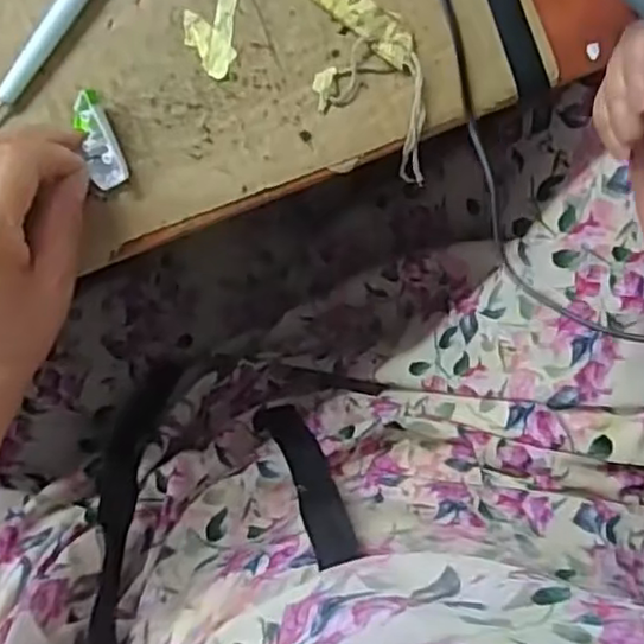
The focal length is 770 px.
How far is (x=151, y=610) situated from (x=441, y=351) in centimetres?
22.7

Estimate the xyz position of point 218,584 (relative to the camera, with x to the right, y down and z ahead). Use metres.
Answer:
(-0.051, 0.131, 0.409)

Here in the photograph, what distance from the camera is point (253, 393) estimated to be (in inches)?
24.68

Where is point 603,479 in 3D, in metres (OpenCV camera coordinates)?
(0.168, 0.093, 0.449)

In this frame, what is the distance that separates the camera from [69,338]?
2.020 ft

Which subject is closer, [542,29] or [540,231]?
[542,29]

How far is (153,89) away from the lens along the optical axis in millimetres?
387

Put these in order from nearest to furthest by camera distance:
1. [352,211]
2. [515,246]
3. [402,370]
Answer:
[515,246], [402,370], [352,211]

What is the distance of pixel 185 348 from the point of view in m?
0.682

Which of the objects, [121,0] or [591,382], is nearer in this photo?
[121,0]

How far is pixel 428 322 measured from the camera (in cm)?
53.1

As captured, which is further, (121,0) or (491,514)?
(491,514)

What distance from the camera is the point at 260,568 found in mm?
399

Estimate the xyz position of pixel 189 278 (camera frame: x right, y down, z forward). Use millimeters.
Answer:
(-118, -42, 706)

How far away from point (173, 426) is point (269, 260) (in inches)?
8.52

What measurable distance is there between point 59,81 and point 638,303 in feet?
1.110

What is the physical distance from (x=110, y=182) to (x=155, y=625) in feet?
0.744

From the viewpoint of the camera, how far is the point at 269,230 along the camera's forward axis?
726 millimetres

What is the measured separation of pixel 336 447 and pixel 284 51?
0.242m

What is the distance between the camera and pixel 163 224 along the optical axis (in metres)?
0.394

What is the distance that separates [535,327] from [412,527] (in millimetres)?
142

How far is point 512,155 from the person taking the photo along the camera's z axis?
478mm

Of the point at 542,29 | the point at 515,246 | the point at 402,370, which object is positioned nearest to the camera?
the point at 542,29
